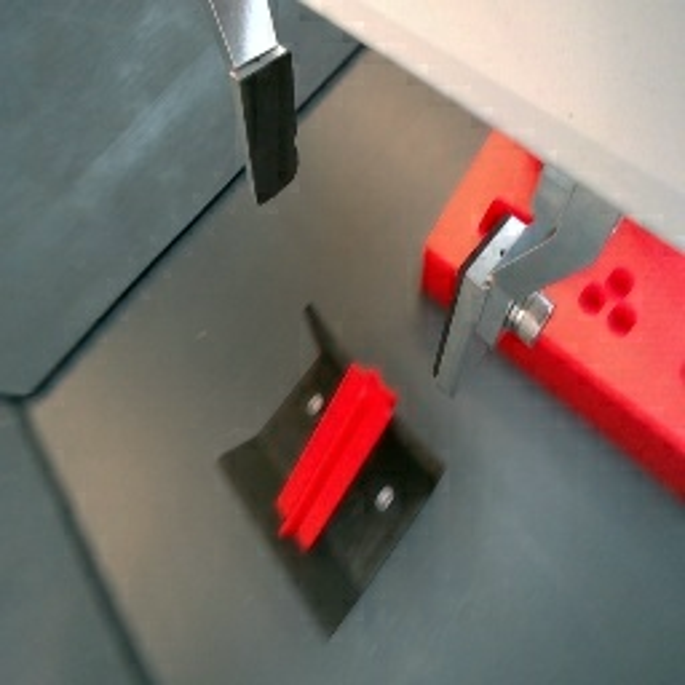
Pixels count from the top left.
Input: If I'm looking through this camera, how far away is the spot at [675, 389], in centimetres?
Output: 26.0 centimetres.
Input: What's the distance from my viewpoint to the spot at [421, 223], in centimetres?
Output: 37.4 centimetres.
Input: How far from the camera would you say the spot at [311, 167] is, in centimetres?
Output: 40.7 centimetres.
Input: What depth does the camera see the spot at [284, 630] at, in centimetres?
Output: 29.9 centimetres.
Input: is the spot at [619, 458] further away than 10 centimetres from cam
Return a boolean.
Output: True
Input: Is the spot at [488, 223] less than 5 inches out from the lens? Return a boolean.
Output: False
